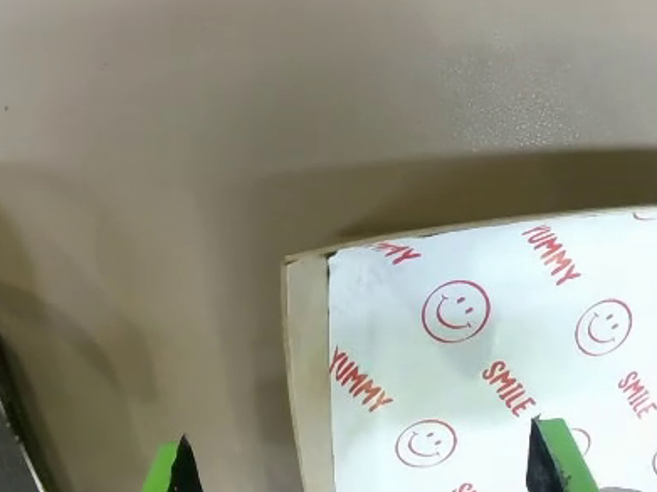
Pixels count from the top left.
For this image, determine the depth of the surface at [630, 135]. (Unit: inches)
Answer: Close to 5.8 in.
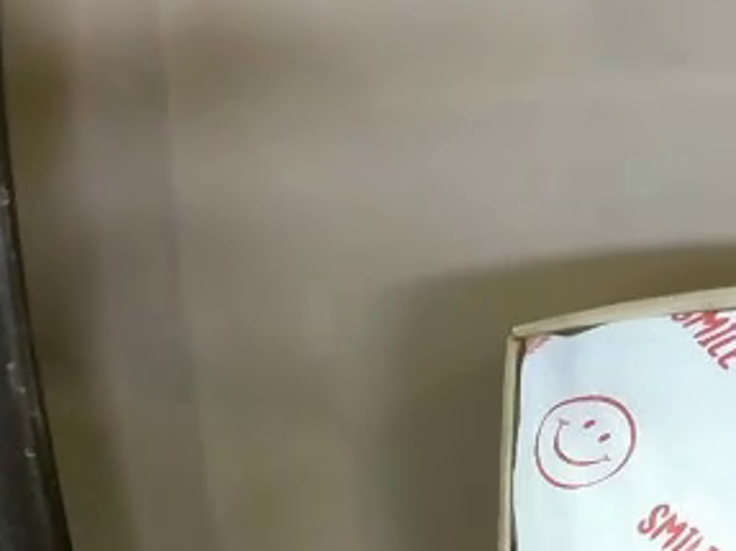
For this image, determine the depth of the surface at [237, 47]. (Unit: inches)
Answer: Close to 5.9 in.
